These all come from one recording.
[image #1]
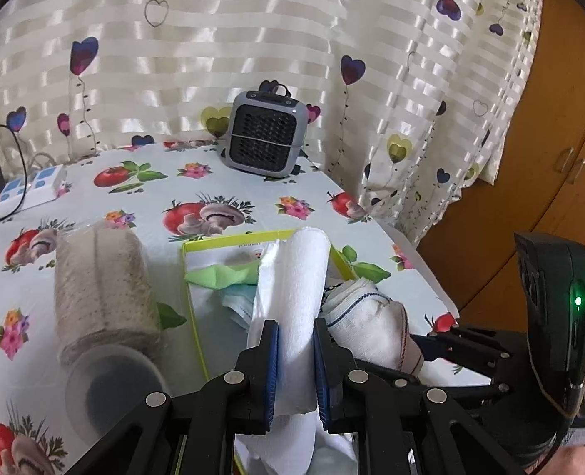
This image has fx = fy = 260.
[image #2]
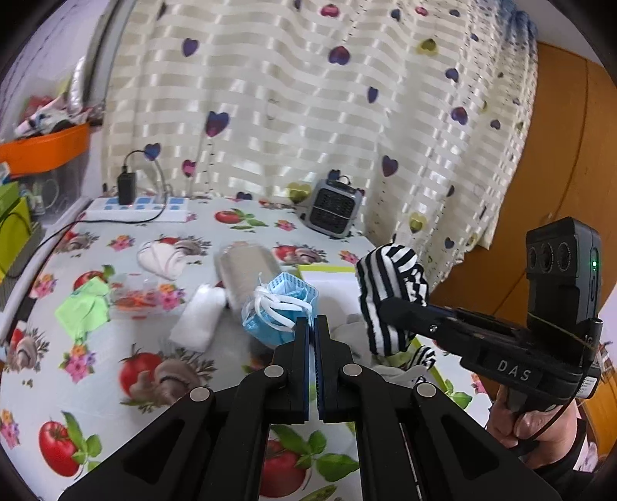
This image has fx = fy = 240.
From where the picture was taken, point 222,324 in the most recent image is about 296 mm away.
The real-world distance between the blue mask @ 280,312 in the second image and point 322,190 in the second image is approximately 463 mm.
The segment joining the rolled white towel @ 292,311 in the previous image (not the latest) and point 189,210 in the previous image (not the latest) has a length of 239 mm.
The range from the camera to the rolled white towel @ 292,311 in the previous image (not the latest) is 121 mm.
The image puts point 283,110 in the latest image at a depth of 493 mm.
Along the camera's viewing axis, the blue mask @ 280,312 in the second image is 131 mm out.
